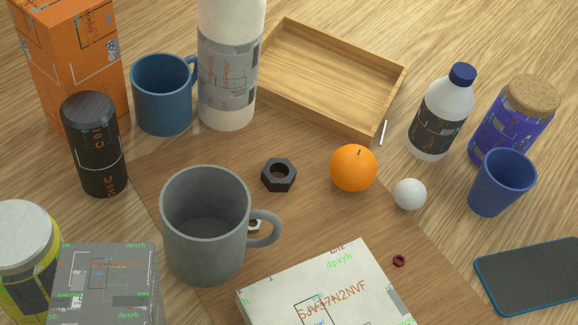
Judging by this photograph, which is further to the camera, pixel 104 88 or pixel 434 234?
pixel 434 234

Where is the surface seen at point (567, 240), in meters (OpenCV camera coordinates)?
(0.349, 0.097, 0.682)

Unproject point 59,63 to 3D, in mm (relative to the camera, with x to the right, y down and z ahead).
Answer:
(-232, -100, 551)

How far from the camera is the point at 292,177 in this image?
667mm

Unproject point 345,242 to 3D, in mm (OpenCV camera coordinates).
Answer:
(67, 95, 645)

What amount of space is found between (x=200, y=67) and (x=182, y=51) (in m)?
0.17

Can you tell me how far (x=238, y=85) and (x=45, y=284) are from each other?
313 mm

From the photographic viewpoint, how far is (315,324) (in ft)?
1.82

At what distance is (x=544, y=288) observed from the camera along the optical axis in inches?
25.06

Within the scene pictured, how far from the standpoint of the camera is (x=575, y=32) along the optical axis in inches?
37.80

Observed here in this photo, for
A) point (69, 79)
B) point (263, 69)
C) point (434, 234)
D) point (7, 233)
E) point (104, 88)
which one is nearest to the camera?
point (7, 233)

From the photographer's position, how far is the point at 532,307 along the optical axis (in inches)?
24.39

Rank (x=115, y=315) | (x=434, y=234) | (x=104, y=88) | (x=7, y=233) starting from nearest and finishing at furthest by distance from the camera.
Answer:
(x=115, y=315), (x=7, y=233), (x=104, y=88), (x=434, y=234)

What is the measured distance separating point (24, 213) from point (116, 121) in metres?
0.15

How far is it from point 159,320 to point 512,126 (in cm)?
47.1

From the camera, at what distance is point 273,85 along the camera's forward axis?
783 millimetres

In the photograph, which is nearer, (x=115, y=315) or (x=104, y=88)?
(x=115, y=315)

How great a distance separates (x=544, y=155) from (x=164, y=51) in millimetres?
567

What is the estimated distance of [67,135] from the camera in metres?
0.56

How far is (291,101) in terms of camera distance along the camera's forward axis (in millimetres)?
733

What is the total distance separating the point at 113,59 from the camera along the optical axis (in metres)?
0.61

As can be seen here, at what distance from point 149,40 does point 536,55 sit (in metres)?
0.63
